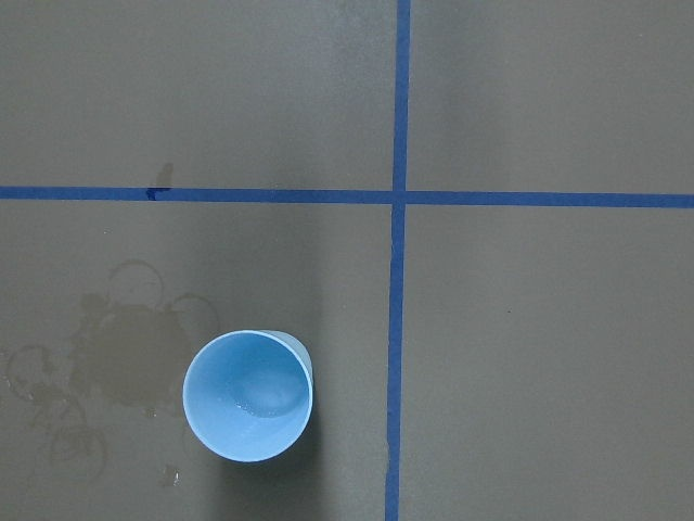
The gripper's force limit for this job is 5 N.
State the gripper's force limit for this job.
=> The gripper's force limit is 5 N.
What distance is there between the spot at pixel (601, 70) and the blue cup at (248, 395)? Roughly is fine.
=> Straight line: 14 inches.
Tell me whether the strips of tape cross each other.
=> Yes, they cross.
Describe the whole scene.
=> A light blue cup sits on a plain grey surface, seen from above. Two strips of darker blue tape cross to divide the surface into four sections, with the cup in the lower left one. Wet-looking patches and faint ring marks lie near the cup.
Please compute the straight-line distance between the spot at pixel (678, 381) and the spot at pixel (265, 430). Roughly is fine.
=> Looks like 12 inches.
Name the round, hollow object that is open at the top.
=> A light blue cup.
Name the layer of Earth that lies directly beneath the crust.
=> The mantle.
